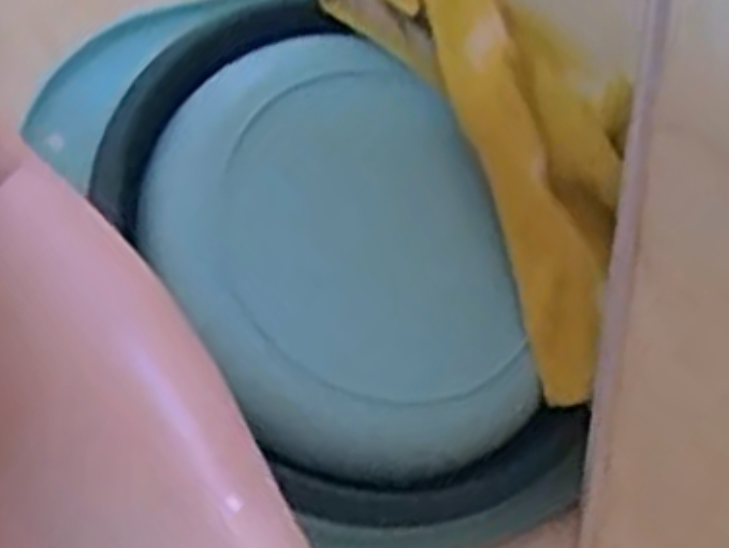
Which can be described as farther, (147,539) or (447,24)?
(447,24)

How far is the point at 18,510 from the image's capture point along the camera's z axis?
0.312m

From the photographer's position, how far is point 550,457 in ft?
2.586

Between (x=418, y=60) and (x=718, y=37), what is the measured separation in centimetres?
25.3

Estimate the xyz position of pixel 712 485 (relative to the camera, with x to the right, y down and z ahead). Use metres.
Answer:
(0.181, 0.110, 0.683)

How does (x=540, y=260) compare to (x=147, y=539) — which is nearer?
(x=147, y=539)

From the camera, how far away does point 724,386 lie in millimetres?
673

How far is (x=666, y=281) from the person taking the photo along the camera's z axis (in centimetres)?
66.7

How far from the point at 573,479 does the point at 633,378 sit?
10.6cm

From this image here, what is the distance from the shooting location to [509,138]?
2.580ft

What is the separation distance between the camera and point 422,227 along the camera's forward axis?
0.823 metres

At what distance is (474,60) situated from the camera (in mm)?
788

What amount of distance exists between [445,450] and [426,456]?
13mm

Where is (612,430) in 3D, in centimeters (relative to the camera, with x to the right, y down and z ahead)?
(13.3, 8.4, 71.0)

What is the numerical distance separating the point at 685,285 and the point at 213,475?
0.415 metres

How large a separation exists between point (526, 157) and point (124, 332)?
1.598 ft

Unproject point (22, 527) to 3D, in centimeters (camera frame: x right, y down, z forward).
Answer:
(-7.9, 5.9, 31.2)

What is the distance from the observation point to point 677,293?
2.187 ft

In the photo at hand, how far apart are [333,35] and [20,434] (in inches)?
21.66

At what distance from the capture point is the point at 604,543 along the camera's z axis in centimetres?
74.9
